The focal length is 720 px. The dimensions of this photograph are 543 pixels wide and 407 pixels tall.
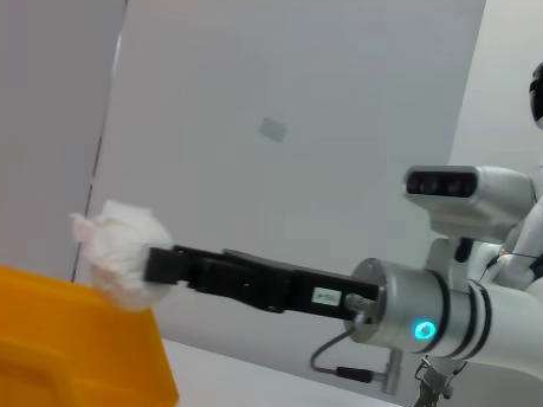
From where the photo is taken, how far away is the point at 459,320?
20.61 inches

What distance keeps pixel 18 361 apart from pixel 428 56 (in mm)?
587

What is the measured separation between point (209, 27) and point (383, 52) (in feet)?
0.67

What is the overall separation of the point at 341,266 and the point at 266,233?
9.6 centimetres

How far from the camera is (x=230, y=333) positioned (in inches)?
33.88

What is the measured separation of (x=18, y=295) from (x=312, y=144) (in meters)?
0.42

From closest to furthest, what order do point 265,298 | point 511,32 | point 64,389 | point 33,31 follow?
point 64,389 → point 265,298 → point 33,31 → point 511,32

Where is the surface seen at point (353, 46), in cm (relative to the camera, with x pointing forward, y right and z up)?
(81.8, 9.2, 17.7)

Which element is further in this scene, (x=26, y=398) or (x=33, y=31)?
(x=33, y=31)

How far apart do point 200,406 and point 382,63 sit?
16.64 inches

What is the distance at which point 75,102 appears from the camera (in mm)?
821

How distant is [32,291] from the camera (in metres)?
0.49

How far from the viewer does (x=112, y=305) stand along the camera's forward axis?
1.564ft

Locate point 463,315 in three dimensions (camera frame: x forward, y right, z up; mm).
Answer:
(525, 141, -83)

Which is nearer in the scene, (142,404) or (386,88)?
(142,404)

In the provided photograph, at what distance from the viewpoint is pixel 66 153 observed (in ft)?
2.73

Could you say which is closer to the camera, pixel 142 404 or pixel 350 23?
pixel 142 404

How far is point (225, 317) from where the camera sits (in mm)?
861

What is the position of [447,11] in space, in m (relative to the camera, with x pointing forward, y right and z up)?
(0.798, 0.194, 0.212)

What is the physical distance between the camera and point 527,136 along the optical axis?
8.022ft

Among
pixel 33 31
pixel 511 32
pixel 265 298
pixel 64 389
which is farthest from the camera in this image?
pixel 511 32

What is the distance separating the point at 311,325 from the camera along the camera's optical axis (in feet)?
2.76

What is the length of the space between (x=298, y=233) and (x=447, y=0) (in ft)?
1.01
